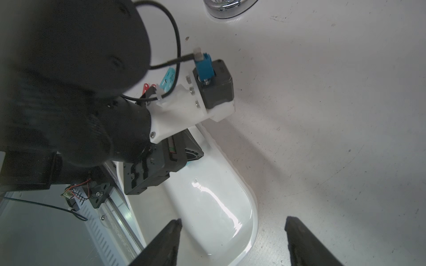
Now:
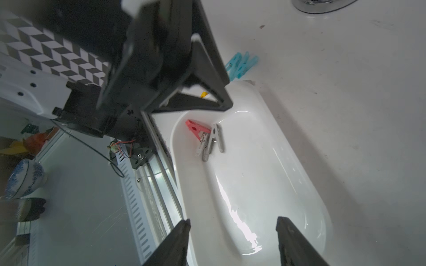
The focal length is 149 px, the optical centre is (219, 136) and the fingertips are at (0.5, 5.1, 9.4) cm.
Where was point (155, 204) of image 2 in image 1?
[124, 235]
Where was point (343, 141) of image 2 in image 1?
[267, 126]
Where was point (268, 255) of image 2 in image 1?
[227, 249]
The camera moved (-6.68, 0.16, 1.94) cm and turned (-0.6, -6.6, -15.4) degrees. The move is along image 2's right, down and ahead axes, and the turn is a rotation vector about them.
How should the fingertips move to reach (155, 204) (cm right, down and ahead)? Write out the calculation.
Same point in image 1: (124, 235)
Lens distortion: small
Corrected for the turn = (124, 235) rotated by (0.6, 6.6, 15.4) degrees = (127, 202)
Parallax in x = 127 - 155 = -28 px
Pixels from centre = 127 - 219 = -92 px
Depth = (focal length * move right - pixels from centre * move ahead) / parallax = (149 * (-6.68) - (-92) * 1.94) / (-28) = (-995.32 - (-178.48)) / (-28) = -816.84 / (-28) = 29.2 cm
Right of the camera ≈ -12.5 cm
Down from the camera ≈ 12.4 cm
Offset = (right, down, depth) - fingertips = (-12.5, 12.4, 29.2) - (0.5, 5.1, 9.4) = (-13.0, 7.3, 19.8) cm
Between the fingers? no
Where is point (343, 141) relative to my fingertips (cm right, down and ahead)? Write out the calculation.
Same point in image 1: (267, 126)
Lens distortion: small
Corrected for the turn = (267, 126) rotated by (0.6, 6.6, 15.4) degrees = (288, 140)
Parallax in x = 288 - 343 = -55 px
Pixels from centre = 288 - 219 = 69 px
Depth = (focal length * move right - pixels from centre * move ahead) / parallax = (149 * (-6.68) - 69 * 1.94) / (-55) = (-995.32 - 133.86) / (-55) = -1129.18 / (-55) = 20.5 cm
Right of the camera = (x - centre x) * depth / focal length = (343 - 219) * 20.5 / 149 = 17.1 cm
Down from the camera = (y - centre y) * depth / focal length = (141 - 136) * 20.5 / 149 = 0.7 cm
Offset = (right, down, depth) - fingertips = (17.1, 0.7, 20.5) - (0.5, 5.1, 9.4) = (16.6, -4.4, 11.1) cm
Between the fingers? no
